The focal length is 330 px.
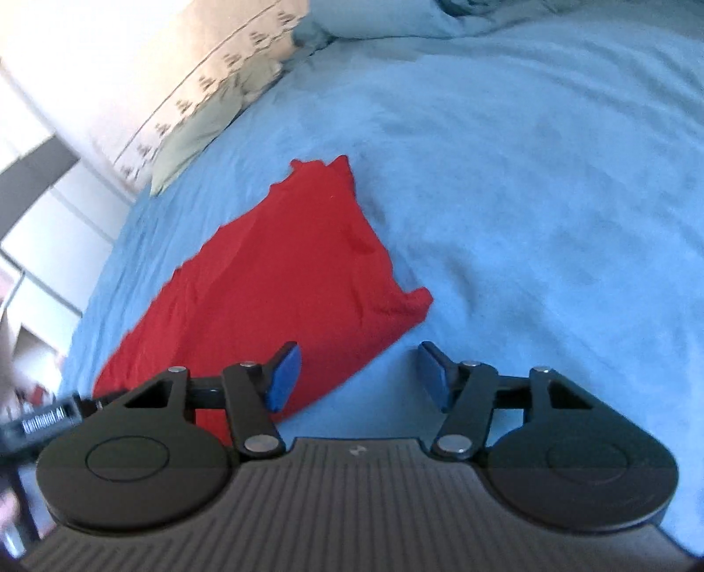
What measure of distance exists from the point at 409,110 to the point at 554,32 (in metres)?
0.20

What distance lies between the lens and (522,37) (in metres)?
0.25

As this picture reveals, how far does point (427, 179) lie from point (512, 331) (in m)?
0.13

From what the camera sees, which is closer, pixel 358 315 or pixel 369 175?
pixel 358 315

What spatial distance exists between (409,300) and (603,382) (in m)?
0.09

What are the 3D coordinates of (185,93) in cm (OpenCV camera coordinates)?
(-73.5, -79.2, 108.4)

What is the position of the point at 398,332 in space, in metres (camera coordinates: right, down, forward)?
(0.018, 0.024, 0.146)

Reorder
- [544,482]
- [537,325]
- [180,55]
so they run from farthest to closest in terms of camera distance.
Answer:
[180,55], [537,325], [544,482]

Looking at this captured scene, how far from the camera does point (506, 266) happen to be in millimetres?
139

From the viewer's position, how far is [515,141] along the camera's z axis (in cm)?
18.1

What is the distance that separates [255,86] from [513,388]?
1135mm

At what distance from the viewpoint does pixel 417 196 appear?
8.04 inches

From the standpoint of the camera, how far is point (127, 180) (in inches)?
47.06

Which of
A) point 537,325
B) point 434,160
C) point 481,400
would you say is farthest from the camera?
point 434,160

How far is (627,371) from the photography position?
0.08 m

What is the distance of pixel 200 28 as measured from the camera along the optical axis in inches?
37.29

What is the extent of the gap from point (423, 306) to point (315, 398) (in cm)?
6.9

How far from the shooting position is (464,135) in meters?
0.21

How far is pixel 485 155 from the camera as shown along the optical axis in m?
0.19

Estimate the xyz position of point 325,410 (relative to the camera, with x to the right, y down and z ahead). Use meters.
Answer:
(-0.016, 0.061, 0.145)

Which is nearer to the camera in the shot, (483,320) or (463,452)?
(463,452)

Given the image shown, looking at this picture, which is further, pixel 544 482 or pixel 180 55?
pixel 180 55

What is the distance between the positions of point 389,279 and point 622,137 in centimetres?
16.4
